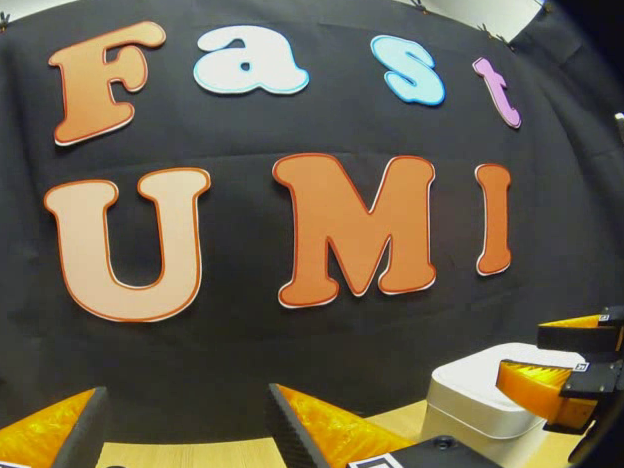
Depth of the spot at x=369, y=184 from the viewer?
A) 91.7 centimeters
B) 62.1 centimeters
B) 62.1 centimeters
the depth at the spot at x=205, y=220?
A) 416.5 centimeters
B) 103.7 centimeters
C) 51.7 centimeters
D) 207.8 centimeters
C) 51.7 centimeters
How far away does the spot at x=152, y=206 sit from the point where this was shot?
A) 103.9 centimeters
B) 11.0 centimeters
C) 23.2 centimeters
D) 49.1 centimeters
D) 49.1 centimeters
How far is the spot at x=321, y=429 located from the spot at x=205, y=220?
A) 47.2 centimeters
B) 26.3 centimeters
A) 47.2 centimeters
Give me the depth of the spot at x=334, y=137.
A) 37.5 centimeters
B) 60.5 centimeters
B) 60.5 centimeters
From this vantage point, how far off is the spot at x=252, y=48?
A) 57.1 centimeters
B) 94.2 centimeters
A) 57.1 centimeters
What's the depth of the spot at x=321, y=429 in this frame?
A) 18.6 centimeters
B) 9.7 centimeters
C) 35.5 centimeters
B) 9.7 centimeters
